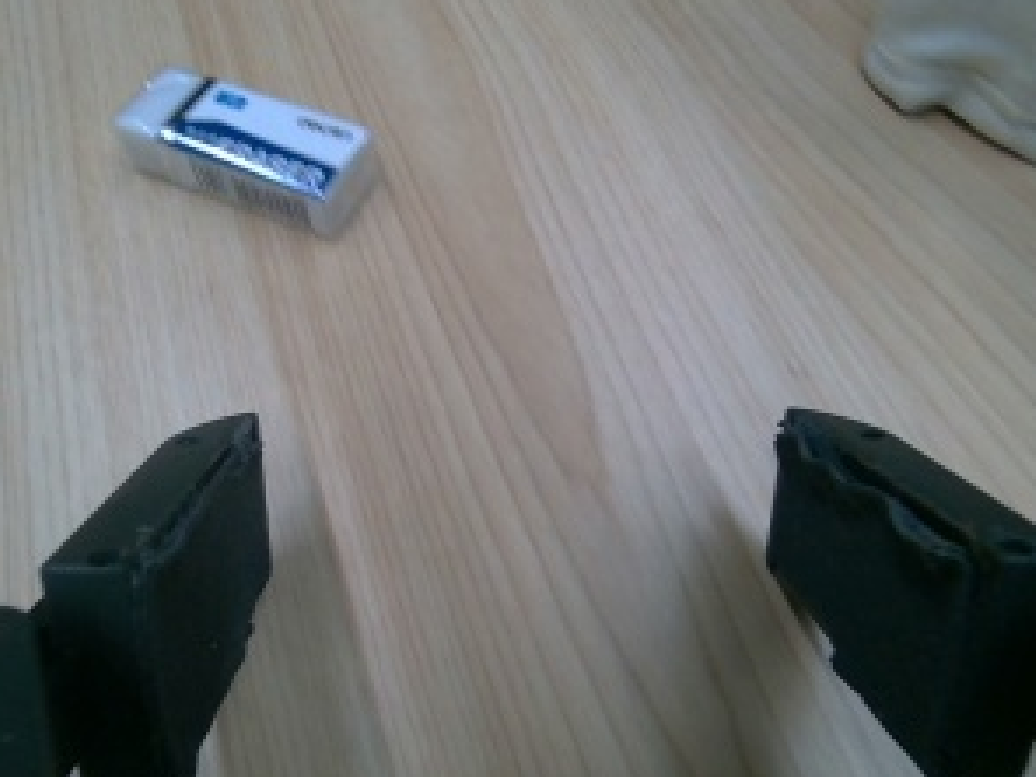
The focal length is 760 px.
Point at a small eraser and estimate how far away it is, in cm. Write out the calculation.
Location: (225, 138)
Edges: (130, 105), (370, 191)
Size in the image = √((370 − 130)² + (191 − 105)²) = 255 px
Actual size ≈ 4.4 cm
Depth = focal length × actual size ÷ size in the image = 760 × 4.4 ÷ 255 = 13.1 cm
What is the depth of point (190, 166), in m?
0.130
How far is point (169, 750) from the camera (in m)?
0.062
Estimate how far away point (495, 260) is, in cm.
12.9
